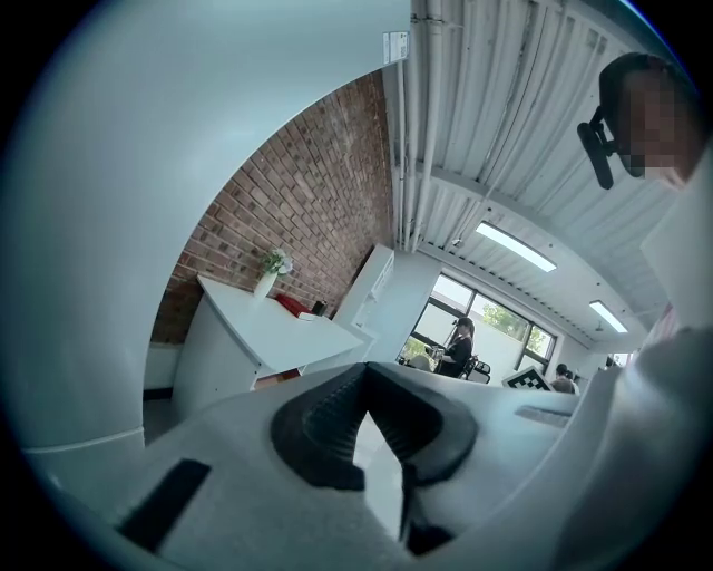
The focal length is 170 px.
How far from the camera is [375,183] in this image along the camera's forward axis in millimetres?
1626

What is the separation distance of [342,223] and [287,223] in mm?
620

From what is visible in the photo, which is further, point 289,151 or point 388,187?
point 388,187

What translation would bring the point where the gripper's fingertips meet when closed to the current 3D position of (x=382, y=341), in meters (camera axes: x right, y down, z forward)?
(0.380, 1.120, 3.066)

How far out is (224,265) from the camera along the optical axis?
0.696 meters

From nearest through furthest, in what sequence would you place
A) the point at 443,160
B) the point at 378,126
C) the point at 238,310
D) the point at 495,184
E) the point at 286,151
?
the point at 238,310 < the point at 286,151 < the point at 378,126 < the point at 495,184 < the point at 443,160

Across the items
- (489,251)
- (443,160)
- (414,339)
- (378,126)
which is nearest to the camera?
(378,126)

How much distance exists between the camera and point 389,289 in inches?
134.55

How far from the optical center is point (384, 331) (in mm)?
3219

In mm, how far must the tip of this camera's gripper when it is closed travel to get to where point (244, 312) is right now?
710

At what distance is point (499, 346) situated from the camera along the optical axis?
118.15 inches

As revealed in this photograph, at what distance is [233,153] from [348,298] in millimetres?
2152

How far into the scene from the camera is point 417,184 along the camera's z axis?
208.6 cm

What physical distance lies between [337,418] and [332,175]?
51.01 inches

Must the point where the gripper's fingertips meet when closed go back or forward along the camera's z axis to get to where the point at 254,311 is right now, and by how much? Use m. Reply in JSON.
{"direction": "forward", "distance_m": 0.584}

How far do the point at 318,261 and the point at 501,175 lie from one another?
2.146 metres

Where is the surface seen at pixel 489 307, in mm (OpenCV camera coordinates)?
(2859, 572, 3261)

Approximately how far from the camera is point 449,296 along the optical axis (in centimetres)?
349.0

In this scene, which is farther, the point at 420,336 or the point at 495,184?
the point at 420,336

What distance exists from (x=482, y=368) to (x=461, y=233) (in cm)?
257.6

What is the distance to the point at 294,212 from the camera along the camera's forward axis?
3.117 feet

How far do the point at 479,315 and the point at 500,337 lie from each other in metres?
0.738

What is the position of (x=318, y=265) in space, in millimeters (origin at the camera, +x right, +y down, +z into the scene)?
(-398, -142, 1462)

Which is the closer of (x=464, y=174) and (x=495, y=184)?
(x=495, y=184)

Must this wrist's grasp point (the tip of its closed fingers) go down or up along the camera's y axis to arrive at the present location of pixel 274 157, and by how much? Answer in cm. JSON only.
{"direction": "up", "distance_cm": 65.4}

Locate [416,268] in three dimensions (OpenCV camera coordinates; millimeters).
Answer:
(1127, -292, 3466)

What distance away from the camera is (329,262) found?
159.9cm
